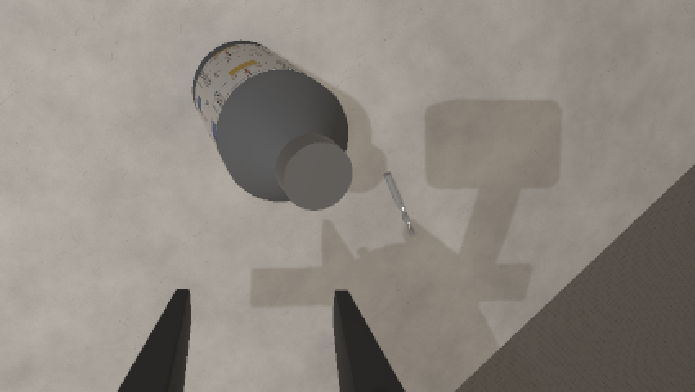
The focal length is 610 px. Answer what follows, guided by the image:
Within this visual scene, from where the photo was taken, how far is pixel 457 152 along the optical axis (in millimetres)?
474

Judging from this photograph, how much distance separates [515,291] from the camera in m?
0.55

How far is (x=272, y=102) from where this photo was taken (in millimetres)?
274

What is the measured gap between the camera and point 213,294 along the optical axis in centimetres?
44.7

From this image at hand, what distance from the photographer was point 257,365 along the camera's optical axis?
48.5 cm

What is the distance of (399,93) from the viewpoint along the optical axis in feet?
1.44

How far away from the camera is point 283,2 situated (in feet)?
1.26

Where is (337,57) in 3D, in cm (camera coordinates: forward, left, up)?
(41.2, 0.7, 9.3)

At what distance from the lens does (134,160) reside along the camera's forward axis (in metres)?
0.39

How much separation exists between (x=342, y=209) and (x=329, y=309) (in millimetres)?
85

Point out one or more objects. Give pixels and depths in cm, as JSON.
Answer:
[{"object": "bottle", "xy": [273, 126], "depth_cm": 26.8}]

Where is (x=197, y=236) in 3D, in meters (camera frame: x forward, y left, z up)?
(0.425, 0.107, -0.028)
